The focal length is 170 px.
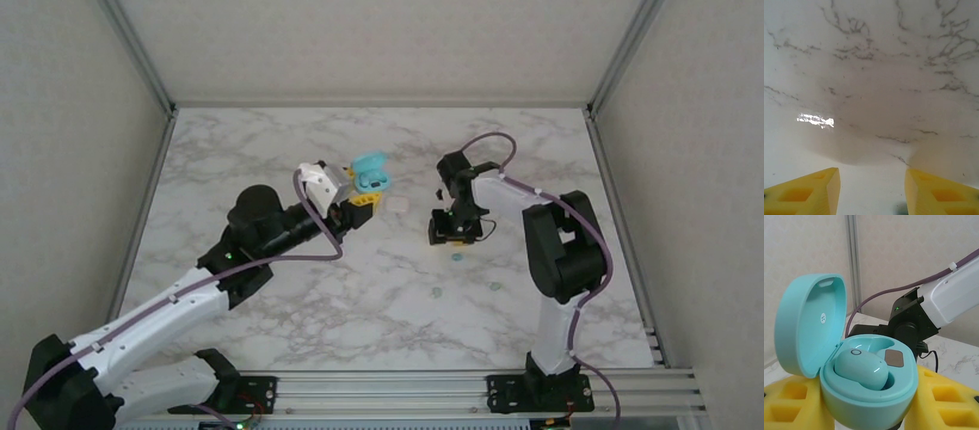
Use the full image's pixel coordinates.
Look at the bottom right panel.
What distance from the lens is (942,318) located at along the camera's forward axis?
0.24 m

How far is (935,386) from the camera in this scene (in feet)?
0.22

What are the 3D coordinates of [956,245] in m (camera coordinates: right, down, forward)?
(0.283, -0.257, 0.581)

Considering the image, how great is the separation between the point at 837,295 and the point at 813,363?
4.1 centimetres

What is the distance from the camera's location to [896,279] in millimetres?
760

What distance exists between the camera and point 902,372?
68mm

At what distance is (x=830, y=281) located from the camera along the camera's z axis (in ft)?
0.26

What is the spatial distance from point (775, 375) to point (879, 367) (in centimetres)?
57.0

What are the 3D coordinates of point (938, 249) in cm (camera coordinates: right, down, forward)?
(23.8, -25.7, 61.6)

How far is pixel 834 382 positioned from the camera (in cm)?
6.0

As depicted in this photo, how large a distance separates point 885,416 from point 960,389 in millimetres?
30

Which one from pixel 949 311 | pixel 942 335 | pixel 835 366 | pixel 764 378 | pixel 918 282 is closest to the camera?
pixel 835 366

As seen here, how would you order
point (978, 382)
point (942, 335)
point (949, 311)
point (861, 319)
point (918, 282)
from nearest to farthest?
point (949, 311) → point (918, 282) → point (978, 382) → point (942, 335) → point (861, 319)

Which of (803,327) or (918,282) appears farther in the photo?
(918,282)

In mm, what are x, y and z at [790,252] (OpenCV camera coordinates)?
(-265, -228, 559)

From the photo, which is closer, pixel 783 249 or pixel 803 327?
pixel 803 327

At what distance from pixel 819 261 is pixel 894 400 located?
2.282 ft

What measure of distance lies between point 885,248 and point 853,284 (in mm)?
237

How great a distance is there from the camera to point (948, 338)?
2.426 feet

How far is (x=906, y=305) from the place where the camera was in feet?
0.82

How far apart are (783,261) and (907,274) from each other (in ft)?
1.52

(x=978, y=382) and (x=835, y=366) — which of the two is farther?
(x=978, y=382)

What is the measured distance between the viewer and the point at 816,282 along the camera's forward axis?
0.06 m
